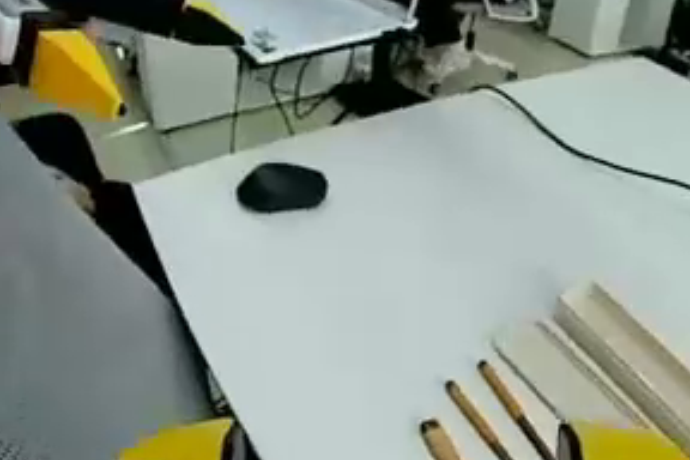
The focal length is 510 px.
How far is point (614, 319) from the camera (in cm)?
43.1
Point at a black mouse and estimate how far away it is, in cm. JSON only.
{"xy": [276, 188], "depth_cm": 54.3}
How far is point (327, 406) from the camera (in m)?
0.366
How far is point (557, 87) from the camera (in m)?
0.908
